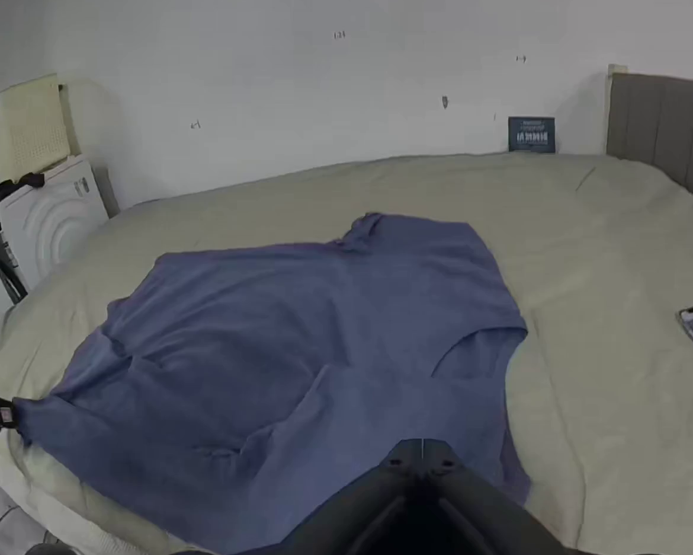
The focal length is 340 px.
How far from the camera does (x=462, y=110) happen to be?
103.1 centimetres

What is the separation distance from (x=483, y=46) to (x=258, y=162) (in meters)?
0.93

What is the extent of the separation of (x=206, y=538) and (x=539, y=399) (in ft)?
1.01

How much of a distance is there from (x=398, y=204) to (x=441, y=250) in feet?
0.80

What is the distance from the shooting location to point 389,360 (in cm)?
32.5

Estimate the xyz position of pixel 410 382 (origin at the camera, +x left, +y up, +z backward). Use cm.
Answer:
(-5.7, -9.7, -29.5)

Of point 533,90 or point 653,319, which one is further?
point 533,90

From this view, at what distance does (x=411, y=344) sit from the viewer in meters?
0.34

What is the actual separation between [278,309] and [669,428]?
1.475ft

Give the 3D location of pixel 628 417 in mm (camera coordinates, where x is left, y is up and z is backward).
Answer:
(-232, -120, -196)

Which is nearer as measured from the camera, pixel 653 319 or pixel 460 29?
pixel 653 319

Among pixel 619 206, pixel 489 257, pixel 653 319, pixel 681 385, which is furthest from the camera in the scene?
pixel 619 206

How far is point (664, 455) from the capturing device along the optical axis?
6.16 inches

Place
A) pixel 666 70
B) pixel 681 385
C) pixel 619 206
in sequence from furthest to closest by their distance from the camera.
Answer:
pixel 666 70 → pixel 619 206 → pixel 681 385

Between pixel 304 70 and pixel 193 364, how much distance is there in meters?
1.08

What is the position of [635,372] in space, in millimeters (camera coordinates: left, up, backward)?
(-269, -90, -228)

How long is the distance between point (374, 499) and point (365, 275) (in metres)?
0.39

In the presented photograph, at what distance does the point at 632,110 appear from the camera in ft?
2.19

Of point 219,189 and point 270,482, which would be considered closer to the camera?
point 270,482

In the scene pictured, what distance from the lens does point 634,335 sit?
26.1 cm

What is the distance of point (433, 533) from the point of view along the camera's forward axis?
72mm

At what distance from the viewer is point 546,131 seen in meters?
0.99

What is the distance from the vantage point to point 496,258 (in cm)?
43.4
